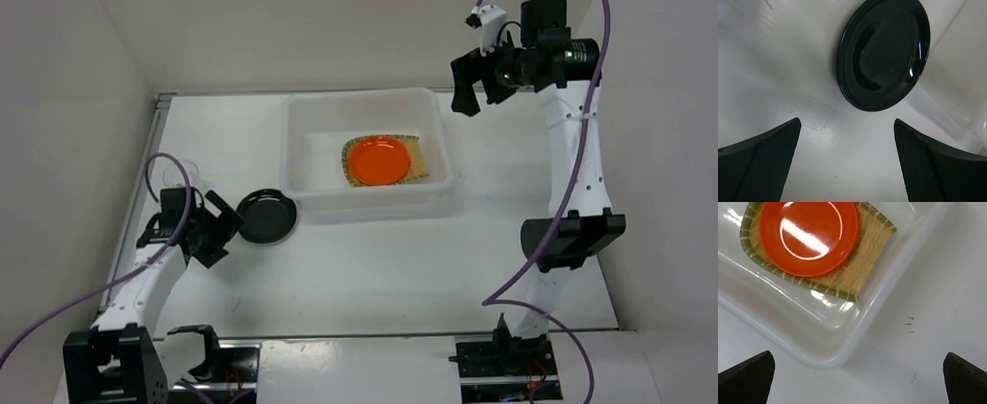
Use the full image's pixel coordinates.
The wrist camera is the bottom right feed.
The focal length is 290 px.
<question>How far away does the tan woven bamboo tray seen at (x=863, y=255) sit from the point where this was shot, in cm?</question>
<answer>I'd say 44.1 cm.</answer>
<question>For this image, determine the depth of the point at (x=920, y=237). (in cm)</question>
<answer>About 34.8 cm from the camera.</answer>
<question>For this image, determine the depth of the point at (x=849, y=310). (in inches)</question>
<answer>Looks like 18.5 in.</answer>
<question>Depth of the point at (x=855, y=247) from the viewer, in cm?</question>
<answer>About 44.3 cm from the camera.</answer>
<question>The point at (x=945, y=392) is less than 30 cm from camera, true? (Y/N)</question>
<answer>N</answer>
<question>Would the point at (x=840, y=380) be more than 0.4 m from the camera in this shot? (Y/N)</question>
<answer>Y</answer>
